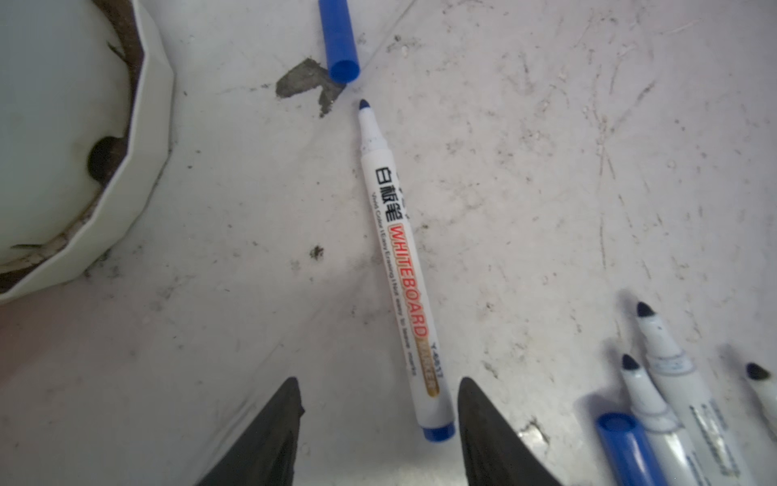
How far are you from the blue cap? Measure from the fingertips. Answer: ~131 millimeters
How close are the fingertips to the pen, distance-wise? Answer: ~44 millimeters
